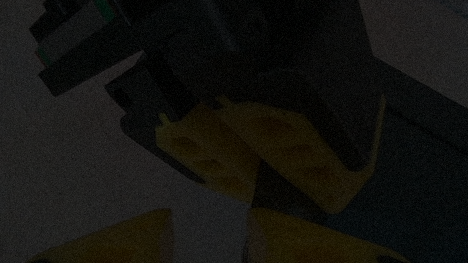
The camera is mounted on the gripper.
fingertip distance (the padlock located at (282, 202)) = 2.2 cm
